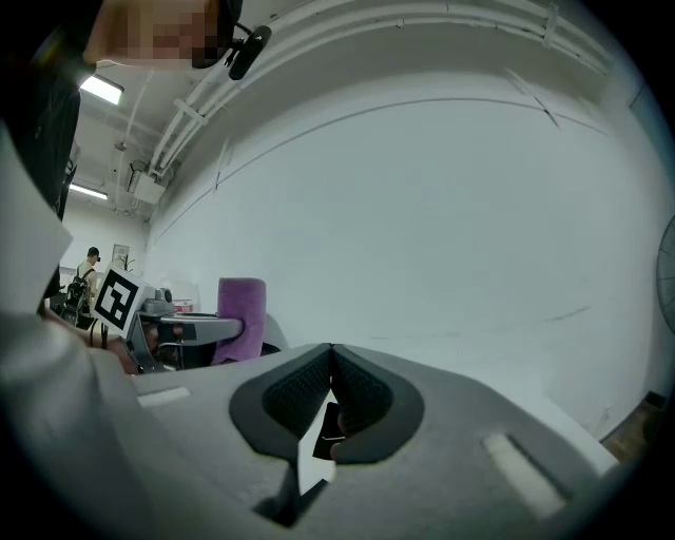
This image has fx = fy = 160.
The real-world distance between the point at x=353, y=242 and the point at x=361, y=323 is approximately twelve inches.
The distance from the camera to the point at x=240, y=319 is eight inches.
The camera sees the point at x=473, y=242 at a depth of eighteen inches.
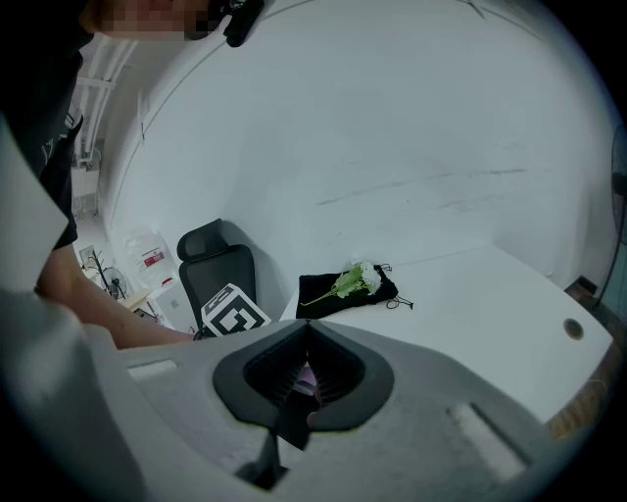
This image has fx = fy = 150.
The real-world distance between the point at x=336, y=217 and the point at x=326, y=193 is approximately four inches.
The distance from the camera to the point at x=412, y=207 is eighteen inches.
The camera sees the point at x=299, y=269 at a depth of twenty-six inches.
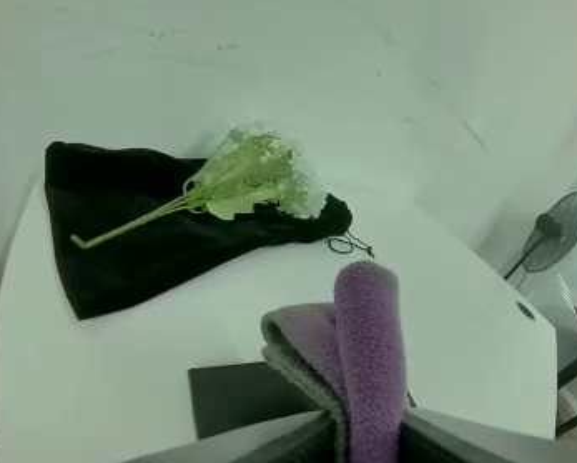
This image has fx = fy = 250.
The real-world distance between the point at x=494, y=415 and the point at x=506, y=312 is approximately thirteen inches.
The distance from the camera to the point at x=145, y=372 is five inches.
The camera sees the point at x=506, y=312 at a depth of fourteen inches.
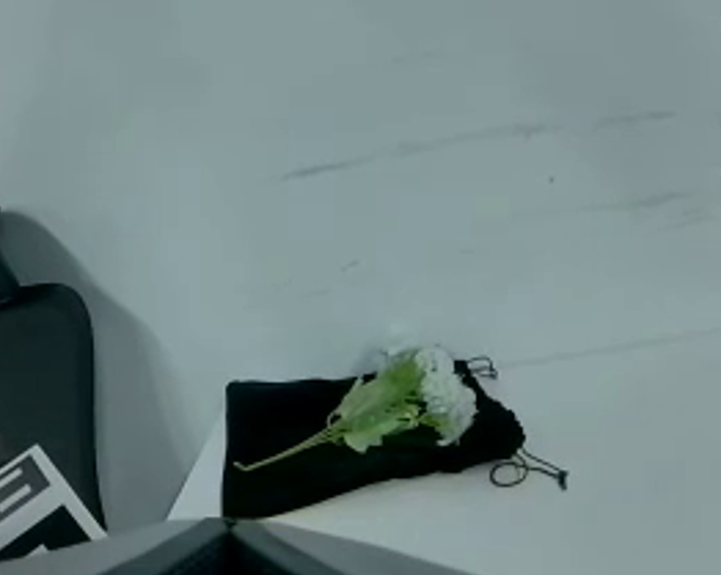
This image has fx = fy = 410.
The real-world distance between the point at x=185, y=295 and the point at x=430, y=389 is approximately fourteen inches.
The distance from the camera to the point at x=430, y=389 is seventeen inches.
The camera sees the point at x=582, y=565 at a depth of eleven inches.
